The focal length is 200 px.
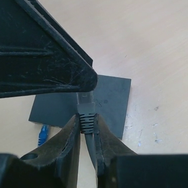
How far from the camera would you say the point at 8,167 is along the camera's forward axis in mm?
34

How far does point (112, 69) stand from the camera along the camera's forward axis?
1.199ft

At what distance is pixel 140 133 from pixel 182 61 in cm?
14.8

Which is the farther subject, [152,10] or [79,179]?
[152,10]

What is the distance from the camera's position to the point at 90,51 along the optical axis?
0.384 metres

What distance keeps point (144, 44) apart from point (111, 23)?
0.269 ft

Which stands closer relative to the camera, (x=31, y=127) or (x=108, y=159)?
(x=108, y=159)

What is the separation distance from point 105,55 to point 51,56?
270 mm

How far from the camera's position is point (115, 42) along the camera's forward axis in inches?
15.04

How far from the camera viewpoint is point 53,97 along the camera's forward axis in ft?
1.115

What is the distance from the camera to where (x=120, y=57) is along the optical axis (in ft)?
1.214

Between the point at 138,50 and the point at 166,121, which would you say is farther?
the point at 138,50

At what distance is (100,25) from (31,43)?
0.313 metres

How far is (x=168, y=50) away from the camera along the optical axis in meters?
0.361

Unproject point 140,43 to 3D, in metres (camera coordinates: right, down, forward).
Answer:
(0.087, -0.095, 0.373)

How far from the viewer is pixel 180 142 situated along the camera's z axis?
1.012 feet

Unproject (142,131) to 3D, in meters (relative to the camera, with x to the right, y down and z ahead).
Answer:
(0.078, 0.061, 0.322)
